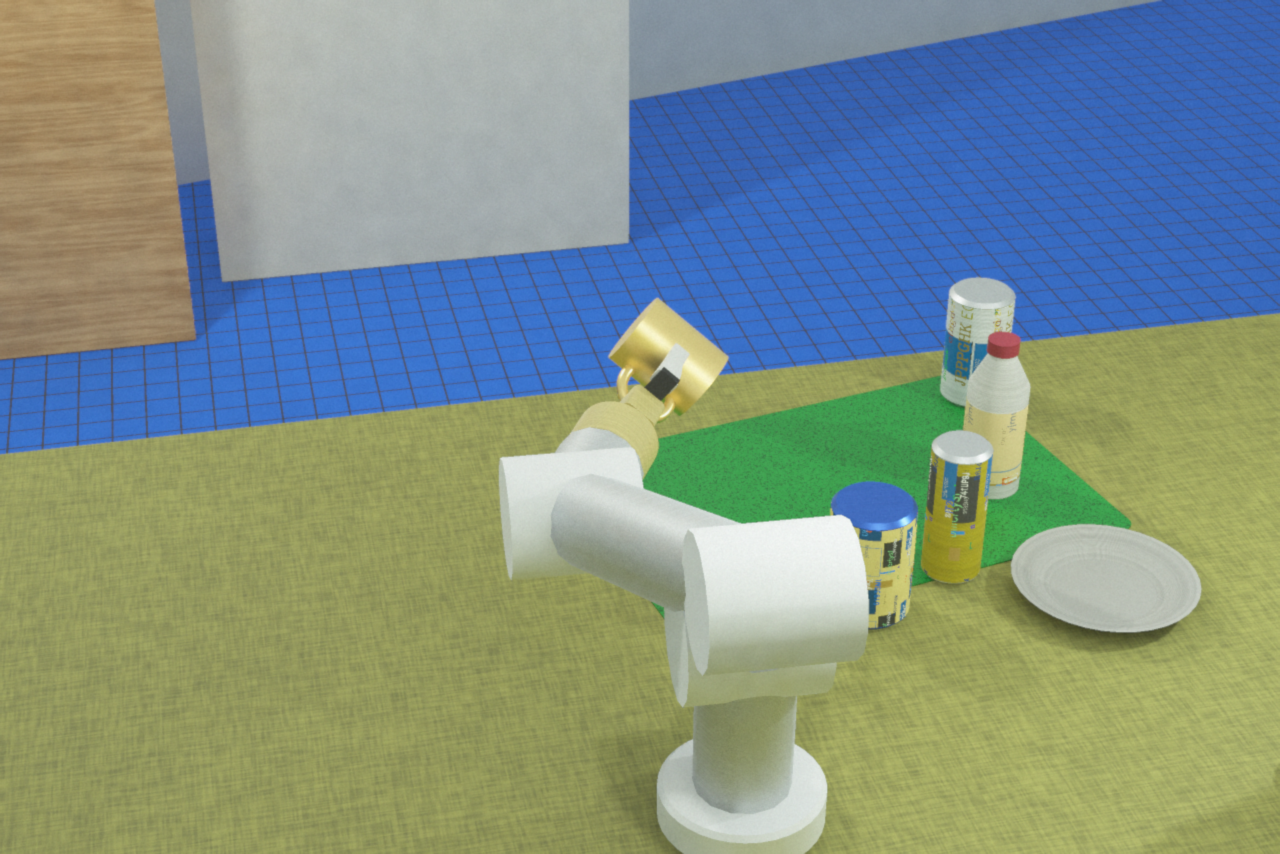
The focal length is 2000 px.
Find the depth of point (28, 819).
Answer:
Its depth is about 1.52 metres.
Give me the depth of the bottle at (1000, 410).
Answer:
1.86 metres from the camera.
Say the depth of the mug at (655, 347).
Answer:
It's roughly 1.76 metres from the lens.
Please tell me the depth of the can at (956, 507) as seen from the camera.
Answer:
Approximately 1.74 metres.
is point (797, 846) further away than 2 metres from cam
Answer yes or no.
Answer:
no
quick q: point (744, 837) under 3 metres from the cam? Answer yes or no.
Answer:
yes
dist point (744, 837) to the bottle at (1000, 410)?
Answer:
My estimate is 0.57 metres.
